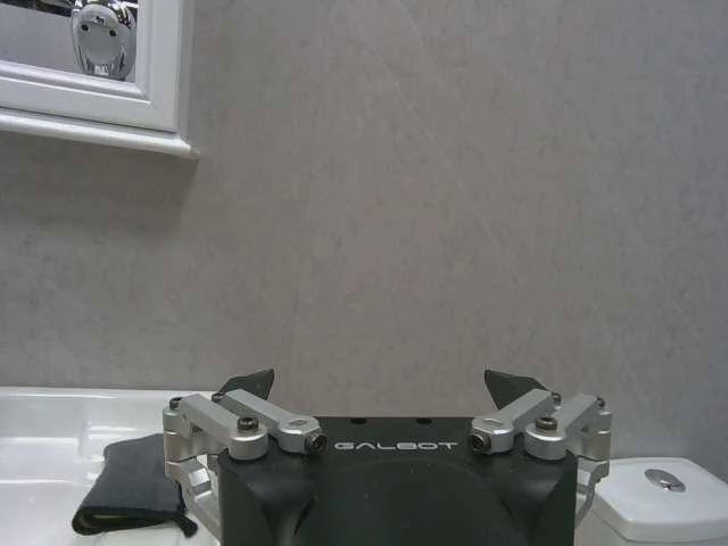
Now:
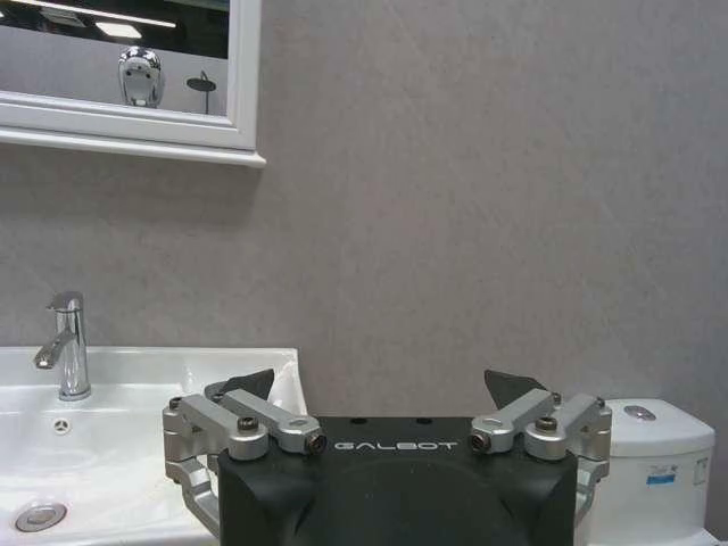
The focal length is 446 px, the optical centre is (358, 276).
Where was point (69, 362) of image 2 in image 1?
out of view
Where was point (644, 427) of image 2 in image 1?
[672, 500]
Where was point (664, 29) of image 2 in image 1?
out of view
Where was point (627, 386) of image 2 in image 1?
[647, 442]
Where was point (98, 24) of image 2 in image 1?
out of view
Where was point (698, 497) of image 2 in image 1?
out of view
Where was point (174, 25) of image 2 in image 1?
out of view
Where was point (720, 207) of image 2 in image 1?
out of view
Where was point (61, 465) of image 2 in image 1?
out of view
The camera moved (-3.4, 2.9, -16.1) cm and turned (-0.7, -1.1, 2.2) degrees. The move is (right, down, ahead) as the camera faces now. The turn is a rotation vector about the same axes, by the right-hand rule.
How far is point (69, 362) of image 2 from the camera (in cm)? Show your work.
In image 1: out of view, so can't triangulate
Depth by eye ≈ 61.4 cm
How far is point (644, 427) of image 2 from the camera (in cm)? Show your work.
In image 1: (672, 500)
Lens distortion: small
Corrected for the turn = (672, 500) rotated by (0.7, 1.1, -2.2) degrees = (691, 484)
Shift in y = 484 − 427 = 57 px
Pixels from centre = 484 − 276 = 208 px
Depth = (focal length × move down − pixels from centre × move ahead) / shift = (446 × 2.9 − 208 × (-16.1)) / 57 = (1293.4 − (-3348.8)) / 57 = 4642.2 / 57 = 81.4 cm
